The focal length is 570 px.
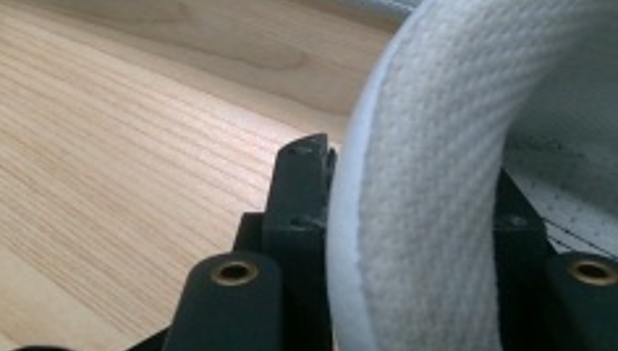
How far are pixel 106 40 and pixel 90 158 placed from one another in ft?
0.147

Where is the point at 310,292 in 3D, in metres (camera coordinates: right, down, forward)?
(0.000, 0.016, 0.081)

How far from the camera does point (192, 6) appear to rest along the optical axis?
0.195 m

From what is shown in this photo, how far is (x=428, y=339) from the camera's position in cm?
6.0

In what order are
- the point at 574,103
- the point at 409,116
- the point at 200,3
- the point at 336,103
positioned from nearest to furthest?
1. the point at 409,116
2. the point at 574,103
3. the point at 336,103
4. the point at 200,3

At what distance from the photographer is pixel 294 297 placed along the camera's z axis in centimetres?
8.1

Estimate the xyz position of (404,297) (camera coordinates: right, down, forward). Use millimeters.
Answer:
(10, 13, 59)

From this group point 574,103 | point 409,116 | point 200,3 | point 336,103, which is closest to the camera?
point 409,116

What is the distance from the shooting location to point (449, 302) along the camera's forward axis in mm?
61

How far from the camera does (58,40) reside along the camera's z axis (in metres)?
0.206

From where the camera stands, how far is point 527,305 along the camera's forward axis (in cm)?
7.5

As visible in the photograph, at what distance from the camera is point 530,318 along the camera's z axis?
7.5cm

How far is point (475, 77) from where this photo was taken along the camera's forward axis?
0.060m

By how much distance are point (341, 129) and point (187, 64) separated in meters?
0.059

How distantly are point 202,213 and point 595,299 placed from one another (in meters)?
0.118

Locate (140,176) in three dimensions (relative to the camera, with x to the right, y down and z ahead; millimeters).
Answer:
(-51, 0, 175)

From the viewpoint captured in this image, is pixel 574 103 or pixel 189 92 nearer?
pixel 574 103

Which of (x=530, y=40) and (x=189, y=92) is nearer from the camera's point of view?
(x=530, y=40)

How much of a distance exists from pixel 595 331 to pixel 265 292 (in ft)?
0.124

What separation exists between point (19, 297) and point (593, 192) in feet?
0.517

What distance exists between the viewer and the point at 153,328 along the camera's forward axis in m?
0.157

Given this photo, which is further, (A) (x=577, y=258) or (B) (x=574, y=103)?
(B) (x=574, y=103)
